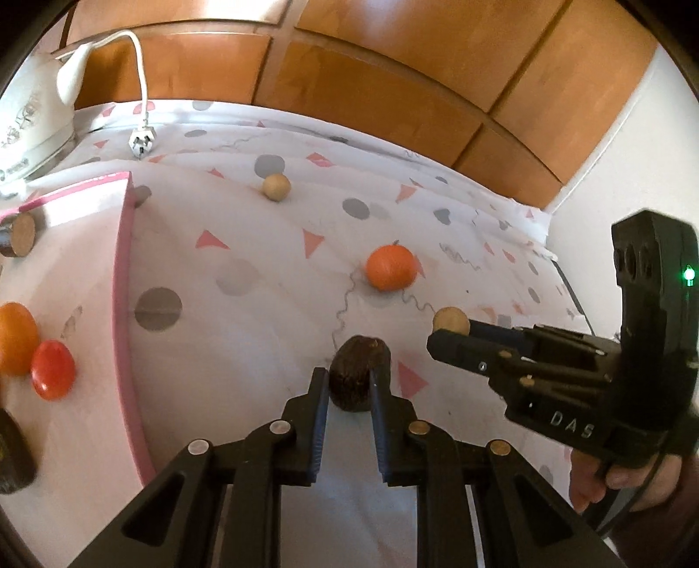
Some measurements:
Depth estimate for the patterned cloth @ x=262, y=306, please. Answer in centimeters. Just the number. 16.0
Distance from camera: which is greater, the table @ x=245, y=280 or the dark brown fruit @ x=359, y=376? table
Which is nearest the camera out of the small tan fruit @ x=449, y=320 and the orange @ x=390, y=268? small tan fruit
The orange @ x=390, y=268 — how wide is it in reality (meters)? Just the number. 0.041
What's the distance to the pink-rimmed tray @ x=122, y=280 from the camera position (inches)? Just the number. 4.4
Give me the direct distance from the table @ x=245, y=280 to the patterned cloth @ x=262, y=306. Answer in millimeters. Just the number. 23
